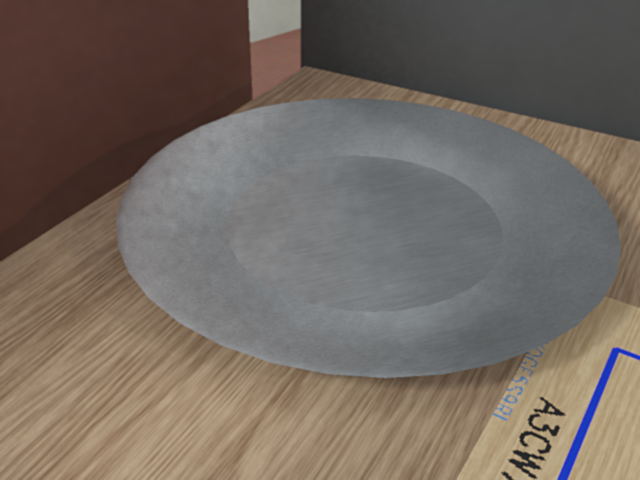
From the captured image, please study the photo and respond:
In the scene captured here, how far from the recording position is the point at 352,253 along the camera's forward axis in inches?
14.07

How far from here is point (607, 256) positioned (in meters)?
0.34

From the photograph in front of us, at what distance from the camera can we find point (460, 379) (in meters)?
0.29

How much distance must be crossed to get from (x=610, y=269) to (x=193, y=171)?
22.8cm

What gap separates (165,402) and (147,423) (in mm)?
12

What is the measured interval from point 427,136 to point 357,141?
0.147 ft

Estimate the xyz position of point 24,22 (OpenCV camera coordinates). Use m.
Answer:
(-0.167, -0.123, 0.397)

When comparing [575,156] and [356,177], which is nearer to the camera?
[356,177]

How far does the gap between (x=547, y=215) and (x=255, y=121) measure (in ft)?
0.62

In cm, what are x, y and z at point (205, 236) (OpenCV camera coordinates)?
(-5.9, -0.2, 36.1)

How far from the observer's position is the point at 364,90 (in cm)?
53.5

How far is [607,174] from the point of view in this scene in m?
0.43

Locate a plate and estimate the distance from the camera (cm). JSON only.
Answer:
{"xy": [368, 237], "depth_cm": 36.9}

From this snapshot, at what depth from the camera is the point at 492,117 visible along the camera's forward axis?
0.50 meters

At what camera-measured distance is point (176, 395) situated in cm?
28.4

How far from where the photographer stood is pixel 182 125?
55.4 cm

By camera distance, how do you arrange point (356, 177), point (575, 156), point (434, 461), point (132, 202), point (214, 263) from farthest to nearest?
1. point (575, 156)
2. point (356, 177)
3. point (132, 202)
4. point (214, 263)
5. point (434, 461)

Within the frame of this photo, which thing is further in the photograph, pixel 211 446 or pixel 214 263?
pixel 214 263
